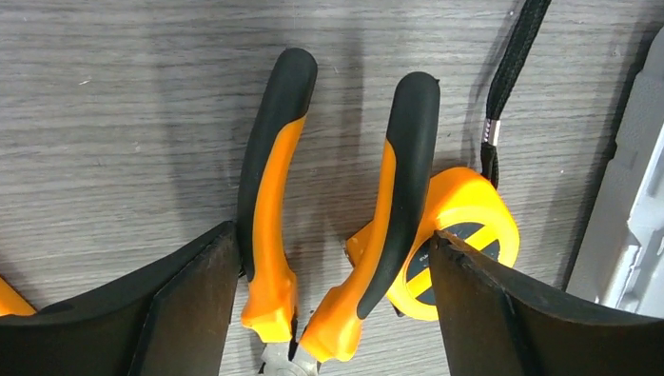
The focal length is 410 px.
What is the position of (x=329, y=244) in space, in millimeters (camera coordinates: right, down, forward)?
(-1, 23, 166)

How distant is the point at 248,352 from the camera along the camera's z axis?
0.18 meters

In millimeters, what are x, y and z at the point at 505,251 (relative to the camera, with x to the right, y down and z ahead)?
(70, 26, 163)

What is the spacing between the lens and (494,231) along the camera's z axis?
0.512ft

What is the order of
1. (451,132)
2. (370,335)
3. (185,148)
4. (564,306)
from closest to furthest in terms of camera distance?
(564,306) → (185,148) → (451,132) → (370,335)

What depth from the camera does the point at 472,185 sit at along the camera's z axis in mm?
147

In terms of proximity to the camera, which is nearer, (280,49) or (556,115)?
(280,49)

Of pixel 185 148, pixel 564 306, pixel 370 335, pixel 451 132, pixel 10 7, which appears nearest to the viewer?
pixel 564 306

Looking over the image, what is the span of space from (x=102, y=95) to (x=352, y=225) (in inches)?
3.80

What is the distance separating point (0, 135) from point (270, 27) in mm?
84

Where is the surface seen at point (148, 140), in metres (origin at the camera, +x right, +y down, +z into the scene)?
(-0.057, -0.015, 0.130)

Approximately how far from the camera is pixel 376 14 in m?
0.13

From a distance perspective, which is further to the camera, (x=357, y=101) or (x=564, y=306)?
(x=357, y=101)

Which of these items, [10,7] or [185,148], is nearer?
[10,7]

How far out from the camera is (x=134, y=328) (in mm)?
75

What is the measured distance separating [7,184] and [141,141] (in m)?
0.04

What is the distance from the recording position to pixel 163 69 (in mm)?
122

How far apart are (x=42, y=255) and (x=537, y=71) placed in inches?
7.38

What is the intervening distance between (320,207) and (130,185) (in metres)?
0.07

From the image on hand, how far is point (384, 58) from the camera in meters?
0.14

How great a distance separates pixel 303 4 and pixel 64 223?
0.343ft

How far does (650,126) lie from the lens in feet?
0.50

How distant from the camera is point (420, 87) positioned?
107mm
